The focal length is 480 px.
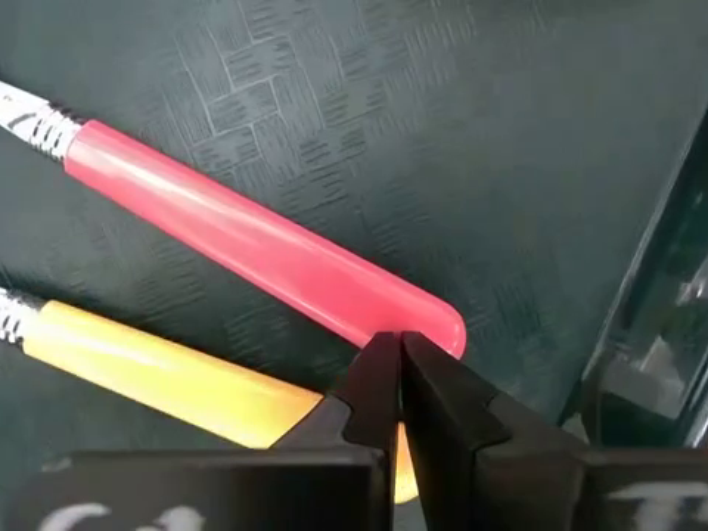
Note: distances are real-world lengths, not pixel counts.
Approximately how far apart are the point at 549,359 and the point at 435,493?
0.194ft

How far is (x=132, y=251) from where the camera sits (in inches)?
4.39

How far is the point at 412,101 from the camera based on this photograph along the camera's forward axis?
113 millimetres

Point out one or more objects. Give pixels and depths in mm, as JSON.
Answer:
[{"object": "red-handled fork", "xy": [245, 235], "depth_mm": 106}]

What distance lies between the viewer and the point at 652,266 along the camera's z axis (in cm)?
11.8

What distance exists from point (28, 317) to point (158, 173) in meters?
0.044

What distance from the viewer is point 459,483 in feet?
0.211

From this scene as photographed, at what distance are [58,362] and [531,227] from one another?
0.378ft

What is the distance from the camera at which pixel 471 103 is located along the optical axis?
115mm

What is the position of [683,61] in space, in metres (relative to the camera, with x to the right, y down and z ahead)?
(0.081, -0.050, 0.117)

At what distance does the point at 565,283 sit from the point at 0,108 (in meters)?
0.138

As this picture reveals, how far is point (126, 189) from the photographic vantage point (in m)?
0.105

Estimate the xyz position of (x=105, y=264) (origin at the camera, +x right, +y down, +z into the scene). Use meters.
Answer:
(-0.058, 0.000, 0.111)

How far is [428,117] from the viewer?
114mm

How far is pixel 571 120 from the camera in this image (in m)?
0.117
